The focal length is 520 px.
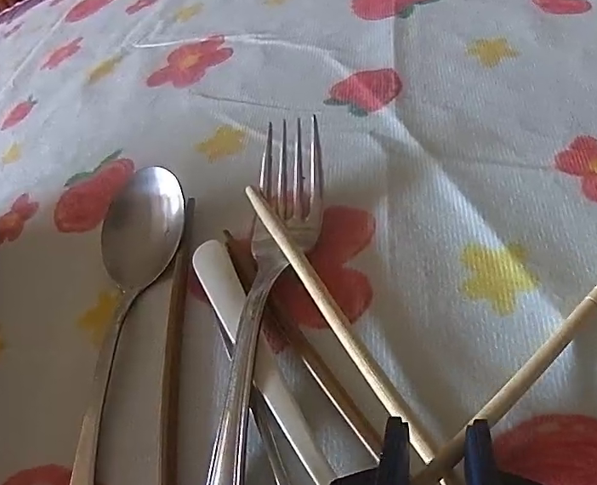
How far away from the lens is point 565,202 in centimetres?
16.8

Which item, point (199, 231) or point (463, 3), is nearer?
point (199, 231)

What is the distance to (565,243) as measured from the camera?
0.518ft

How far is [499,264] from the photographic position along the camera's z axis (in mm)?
160

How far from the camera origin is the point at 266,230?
19.5cm

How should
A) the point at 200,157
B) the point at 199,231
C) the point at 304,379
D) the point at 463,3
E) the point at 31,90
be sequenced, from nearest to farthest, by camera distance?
the point at 304,379
the point at 199,231
the point at 200,157
the point at 463,3
the point at 31,90

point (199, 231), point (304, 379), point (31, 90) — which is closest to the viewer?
point (304, 379)

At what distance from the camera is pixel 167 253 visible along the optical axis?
204mm

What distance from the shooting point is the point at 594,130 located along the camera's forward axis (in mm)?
186

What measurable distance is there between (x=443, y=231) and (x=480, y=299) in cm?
3.1

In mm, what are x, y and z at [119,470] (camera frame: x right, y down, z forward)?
(-64, 72, 157)

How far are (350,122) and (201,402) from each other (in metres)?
0.132

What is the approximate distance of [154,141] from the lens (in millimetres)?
265

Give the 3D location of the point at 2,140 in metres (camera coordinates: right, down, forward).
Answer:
(-0.229, -0.081, 0.348)

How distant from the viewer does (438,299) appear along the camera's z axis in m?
0.159

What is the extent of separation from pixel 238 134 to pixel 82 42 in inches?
10.78

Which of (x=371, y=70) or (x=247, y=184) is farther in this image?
(x=371, y=70)

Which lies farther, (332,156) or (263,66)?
(263,66)

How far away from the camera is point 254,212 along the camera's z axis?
0.208 metres

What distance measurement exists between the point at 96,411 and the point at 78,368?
0.078 feet

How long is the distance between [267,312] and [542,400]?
3.55 inches

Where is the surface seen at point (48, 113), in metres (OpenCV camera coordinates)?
(-0.185, -0.095, 0.341)

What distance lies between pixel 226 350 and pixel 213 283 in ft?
0.079
